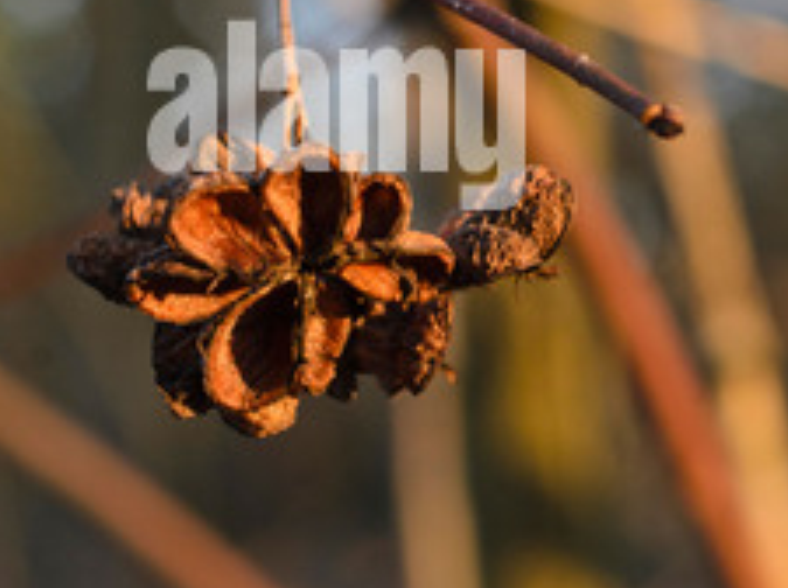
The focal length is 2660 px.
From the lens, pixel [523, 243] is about 20 centimeters away.
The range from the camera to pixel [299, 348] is 20 centimeters.
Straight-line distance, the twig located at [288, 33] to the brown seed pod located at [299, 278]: 2 centimeters.
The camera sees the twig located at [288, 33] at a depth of 20 centimeters.
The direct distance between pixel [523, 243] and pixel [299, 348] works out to 2 centimeters.
